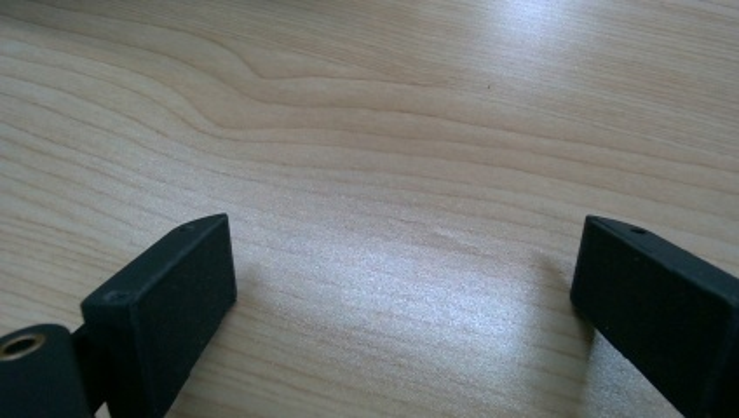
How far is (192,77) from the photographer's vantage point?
0.151 metres

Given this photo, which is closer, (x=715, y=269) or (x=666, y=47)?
(x=715, y=269)

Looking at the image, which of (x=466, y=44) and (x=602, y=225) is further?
(x=466, y=44)

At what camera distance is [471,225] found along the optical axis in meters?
0.116

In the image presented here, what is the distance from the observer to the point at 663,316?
0.212 feet

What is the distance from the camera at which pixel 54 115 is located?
5.59 inches

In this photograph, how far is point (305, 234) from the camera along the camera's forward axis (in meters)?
0.116

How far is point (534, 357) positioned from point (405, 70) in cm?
11.1

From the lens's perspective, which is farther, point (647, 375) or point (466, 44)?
point (466, 44)

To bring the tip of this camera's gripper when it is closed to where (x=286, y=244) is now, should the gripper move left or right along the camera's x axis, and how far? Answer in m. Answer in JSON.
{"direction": "left", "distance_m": 0.034}

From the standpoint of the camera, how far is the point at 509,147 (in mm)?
131

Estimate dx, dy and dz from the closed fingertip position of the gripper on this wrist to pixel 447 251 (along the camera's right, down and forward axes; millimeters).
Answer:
(14, 6, 0)

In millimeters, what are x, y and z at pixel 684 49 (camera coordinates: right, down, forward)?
(130, -66, 155)

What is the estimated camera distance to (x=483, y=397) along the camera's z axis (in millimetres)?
93

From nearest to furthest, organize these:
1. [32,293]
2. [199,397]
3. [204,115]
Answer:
[199,397]
[32,293]
[204,115]

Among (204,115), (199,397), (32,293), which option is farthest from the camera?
(204,115)

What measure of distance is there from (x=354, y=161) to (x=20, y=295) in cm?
10.5

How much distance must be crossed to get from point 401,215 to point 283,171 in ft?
0.139

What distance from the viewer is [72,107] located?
0.472ft

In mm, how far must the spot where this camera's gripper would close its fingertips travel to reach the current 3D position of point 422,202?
15

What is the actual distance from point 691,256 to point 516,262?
4.7 centimetres

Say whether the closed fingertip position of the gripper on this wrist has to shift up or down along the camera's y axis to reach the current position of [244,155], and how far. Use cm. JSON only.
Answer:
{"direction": "up", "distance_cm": 2.5}

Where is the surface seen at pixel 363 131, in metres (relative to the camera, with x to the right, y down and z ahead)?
(-0.002, -0.028, 0.135)

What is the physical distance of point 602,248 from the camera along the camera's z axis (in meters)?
0.079

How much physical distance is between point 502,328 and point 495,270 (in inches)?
0.64

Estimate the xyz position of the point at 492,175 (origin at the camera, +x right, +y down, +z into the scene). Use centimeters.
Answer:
(4.1, -1.1, 12.6)
